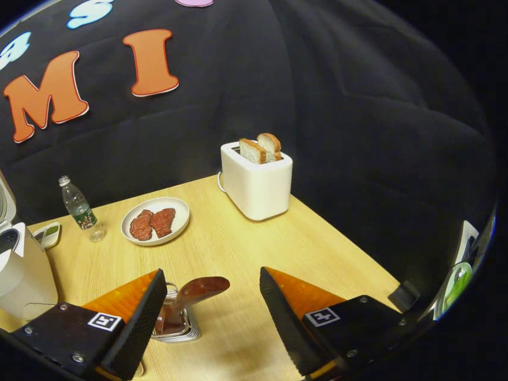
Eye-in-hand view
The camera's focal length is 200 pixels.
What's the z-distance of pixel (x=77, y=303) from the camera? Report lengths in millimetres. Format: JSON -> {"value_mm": 197}
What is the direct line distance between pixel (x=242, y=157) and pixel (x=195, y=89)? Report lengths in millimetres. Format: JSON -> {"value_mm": 366}
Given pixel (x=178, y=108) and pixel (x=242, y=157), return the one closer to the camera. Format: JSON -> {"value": "pixel (x=242, y=157)"}
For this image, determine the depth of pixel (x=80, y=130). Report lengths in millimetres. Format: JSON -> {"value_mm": 403}
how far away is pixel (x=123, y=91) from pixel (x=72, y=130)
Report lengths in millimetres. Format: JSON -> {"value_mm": 230}
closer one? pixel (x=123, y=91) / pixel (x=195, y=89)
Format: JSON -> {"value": "pixel (x=123, y=91)"}
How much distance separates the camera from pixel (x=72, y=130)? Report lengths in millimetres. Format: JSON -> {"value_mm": 386}
